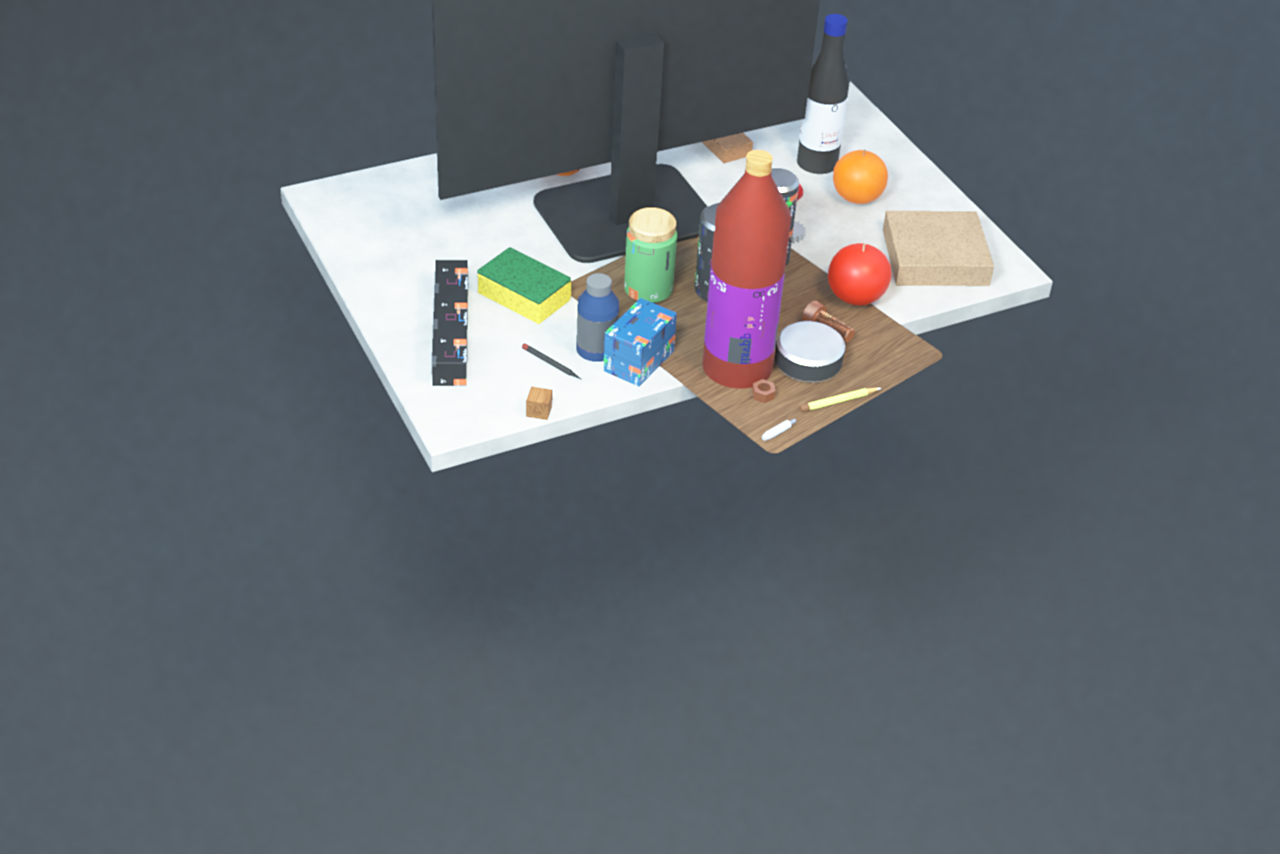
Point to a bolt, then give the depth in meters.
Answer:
(824,318), 2.349 meters

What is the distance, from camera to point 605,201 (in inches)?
99.97

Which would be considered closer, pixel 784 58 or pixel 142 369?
pixel 784 58

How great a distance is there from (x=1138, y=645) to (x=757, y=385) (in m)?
1.00

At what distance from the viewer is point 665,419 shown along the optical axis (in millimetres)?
3261

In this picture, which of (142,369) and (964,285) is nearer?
(964,285)

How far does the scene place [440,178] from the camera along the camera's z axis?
2355 mm

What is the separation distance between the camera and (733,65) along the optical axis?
2443 mm

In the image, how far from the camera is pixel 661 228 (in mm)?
2325

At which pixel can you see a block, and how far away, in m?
[539, 403], 2.201 m

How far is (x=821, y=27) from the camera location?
4293mm

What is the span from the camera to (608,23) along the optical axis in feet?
7.59

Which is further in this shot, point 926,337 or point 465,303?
point 926,337

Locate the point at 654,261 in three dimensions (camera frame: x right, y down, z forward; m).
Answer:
(0.018, -0.210, 2.341)

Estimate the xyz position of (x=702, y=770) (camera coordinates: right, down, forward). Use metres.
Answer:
(0.091, 0.501, 2.697)

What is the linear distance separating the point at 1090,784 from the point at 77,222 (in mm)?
2179

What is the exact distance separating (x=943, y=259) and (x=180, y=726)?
129.1 centimetres

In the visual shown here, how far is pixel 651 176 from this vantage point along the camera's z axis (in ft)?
8.10

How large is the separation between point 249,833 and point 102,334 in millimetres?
1156
